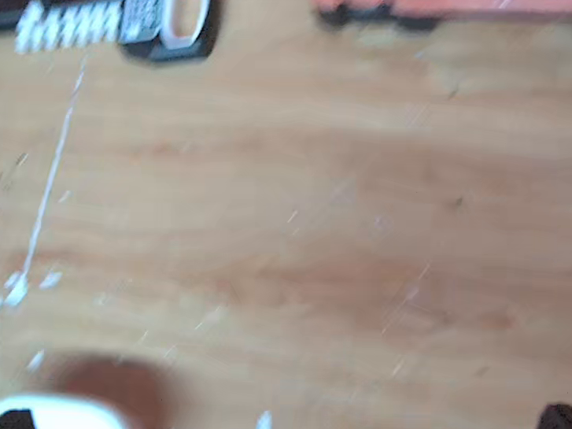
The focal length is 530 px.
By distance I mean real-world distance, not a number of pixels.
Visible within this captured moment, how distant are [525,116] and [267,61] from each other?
0.594 feet

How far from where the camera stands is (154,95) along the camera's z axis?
384mm

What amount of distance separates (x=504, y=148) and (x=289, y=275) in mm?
153

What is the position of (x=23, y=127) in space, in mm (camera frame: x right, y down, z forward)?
(-194, -61, 388)

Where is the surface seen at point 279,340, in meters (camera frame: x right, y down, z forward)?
(-0.004, 0.062, 0.304)

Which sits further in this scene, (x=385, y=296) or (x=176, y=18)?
(x=176, y=18)

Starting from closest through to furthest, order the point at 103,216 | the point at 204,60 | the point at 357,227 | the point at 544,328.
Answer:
the point at 544,328, the point at 357,227, the point at 103,216, the point at 204,60

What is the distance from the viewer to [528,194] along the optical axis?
316 millimetres

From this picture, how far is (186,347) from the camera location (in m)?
0.309

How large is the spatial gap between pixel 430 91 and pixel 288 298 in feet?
0.528

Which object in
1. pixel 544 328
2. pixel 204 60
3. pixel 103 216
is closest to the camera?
pixel 544 328

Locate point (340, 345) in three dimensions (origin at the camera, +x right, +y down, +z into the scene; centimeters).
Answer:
(2.9, 6.4, 29.8)

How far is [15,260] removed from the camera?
0.345 meters

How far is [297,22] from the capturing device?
1.298 feet

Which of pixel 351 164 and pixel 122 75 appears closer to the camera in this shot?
pixel 351 164

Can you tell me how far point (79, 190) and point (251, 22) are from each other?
0.173 metres

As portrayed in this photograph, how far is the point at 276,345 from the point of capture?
0.303 meters

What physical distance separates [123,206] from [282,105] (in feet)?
0.408

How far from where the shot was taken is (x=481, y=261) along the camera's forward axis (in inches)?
12.00

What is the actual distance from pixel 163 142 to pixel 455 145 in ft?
0.645

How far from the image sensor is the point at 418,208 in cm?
32.2

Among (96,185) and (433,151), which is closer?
(433,151)

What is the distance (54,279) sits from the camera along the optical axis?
337 mm
